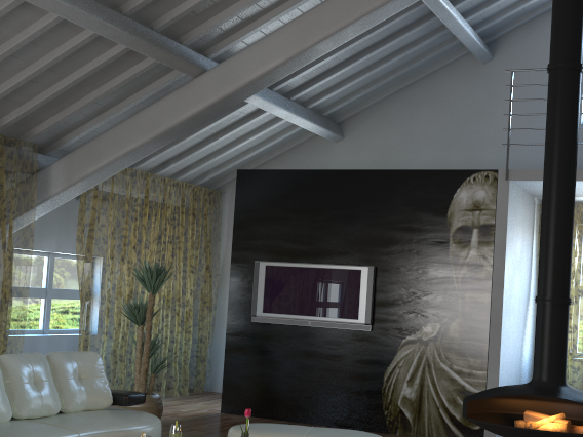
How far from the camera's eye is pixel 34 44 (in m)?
7.39

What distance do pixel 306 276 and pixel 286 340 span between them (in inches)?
27.4

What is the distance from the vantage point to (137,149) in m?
8.51

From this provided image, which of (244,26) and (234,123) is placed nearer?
(244,26)

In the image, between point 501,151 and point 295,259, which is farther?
point 501,151

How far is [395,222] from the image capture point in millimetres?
8972

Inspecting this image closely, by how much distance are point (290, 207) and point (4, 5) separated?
3756 mm

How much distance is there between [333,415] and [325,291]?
1.25 metres

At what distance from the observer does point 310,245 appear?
9353mm

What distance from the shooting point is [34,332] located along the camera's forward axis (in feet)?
33.3

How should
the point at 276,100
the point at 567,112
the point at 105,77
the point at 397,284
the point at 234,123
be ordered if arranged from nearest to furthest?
the point at 567,112 → the point at 105,77 → the point at 397,284 → the point at 276,100 → the point at 234,123

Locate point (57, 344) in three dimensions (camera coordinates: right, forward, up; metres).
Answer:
(-2.63, 10.31, -1.42)

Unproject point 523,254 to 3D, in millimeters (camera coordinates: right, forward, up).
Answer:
(2370, 9192, -371)

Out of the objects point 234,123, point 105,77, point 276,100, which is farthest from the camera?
point 234,123

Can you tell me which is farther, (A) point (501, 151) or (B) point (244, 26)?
(A) point (501, 151)

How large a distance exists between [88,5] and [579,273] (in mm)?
10049

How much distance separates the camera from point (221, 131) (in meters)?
10.3

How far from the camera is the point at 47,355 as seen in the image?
628cm

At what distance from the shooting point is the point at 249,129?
1056cm

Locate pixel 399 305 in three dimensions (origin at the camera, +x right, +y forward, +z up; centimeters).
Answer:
(106, 887, -85)

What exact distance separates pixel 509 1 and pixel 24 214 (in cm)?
755

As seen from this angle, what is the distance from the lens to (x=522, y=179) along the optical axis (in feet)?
27.7

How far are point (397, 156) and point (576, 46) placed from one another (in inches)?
182
